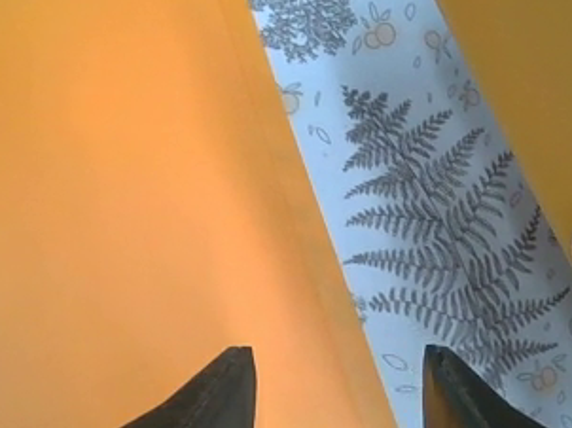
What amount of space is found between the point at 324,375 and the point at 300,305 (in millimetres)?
33

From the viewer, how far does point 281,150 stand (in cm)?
34.2

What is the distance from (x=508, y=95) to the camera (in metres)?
0.243

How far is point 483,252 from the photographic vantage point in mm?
348

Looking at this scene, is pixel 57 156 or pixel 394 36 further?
pixel 394 36

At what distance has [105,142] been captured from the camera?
12.88 inches

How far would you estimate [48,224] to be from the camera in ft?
1.038

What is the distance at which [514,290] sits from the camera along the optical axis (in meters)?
0.346

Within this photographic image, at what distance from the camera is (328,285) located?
334 millimetres

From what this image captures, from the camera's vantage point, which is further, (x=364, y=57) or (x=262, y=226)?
(x=364, y=57)

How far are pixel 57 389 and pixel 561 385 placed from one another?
22.7 cm

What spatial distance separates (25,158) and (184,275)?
0.267ft

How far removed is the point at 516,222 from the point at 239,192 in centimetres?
13.3

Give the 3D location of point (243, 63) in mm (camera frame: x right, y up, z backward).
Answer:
(-19, 68, -347)

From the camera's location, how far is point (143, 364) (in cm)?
31.3

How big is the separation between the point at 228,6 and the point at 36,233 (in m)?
0.133

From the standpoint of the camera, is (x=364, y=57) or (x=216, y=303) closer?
(x=216, y=303)

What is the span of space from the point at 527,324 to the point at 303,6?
18.4 cm

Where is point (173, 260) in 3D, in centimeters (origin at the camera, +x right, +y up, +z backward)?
(-4.8, -2.0, -32.3)

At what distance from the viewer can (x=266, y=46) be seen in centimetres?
35.3

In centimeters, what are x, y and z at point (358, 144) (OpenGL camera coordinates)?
(3.5, 3.2, -35.0)
